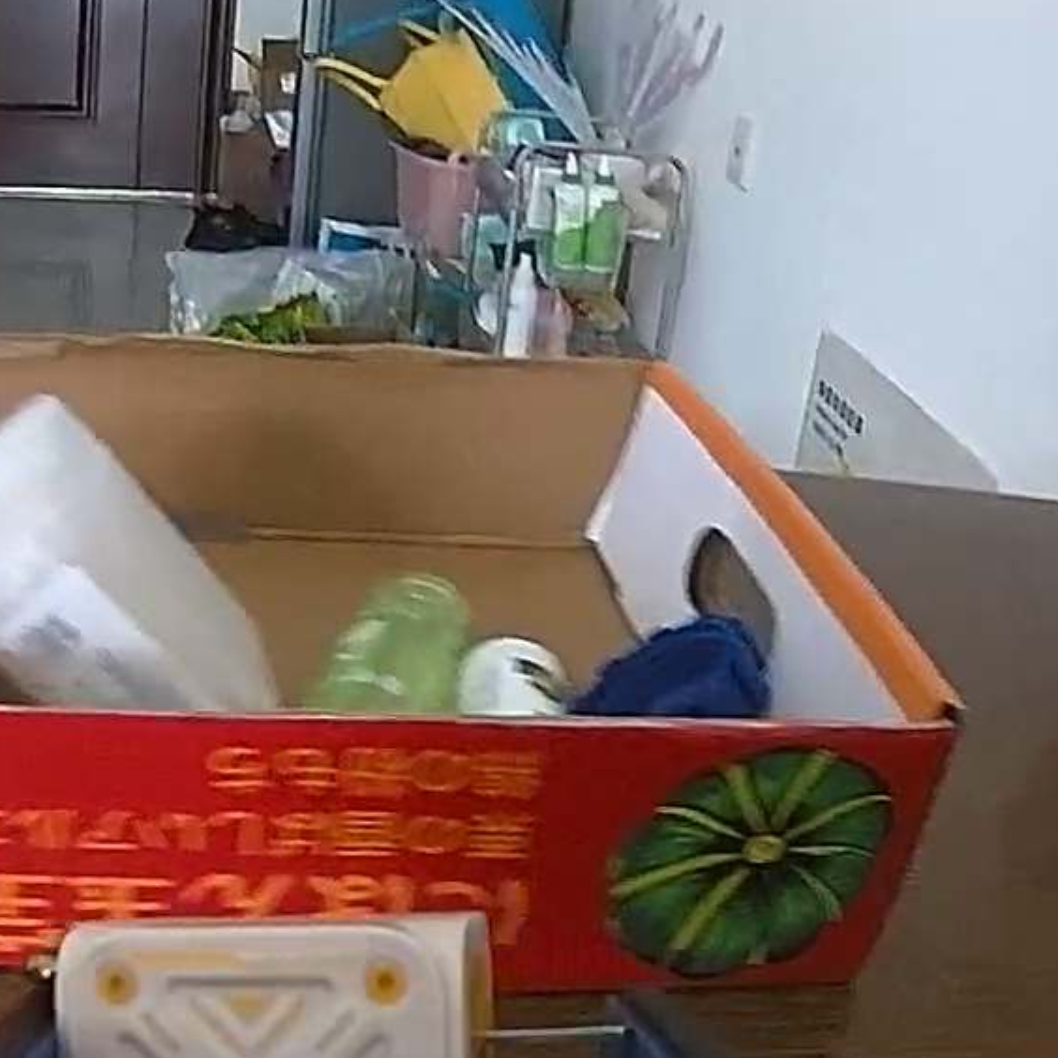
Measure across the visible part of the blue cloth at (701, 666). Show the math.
Physical span ≈ 4.2 cm
Edges: (601, 666), (768, 666)
Span in pixels = 768 − 601 = 167 px
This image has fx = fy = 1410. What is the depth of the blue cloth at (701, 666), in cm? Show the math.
Depth = focal length × physical span / span in pixels = 1410 × 4.2 / 167 = 35.5 cm
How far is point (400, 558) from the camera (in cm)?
46.2
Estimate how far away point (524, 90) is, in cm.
228.6
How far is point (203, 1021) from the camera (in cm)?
12.7
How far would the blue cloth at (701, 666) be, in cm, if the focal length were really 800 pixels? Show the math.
Depth = focal length × physical span / span in pixels = 800 × 4.2 / 167 = 20.1 cm
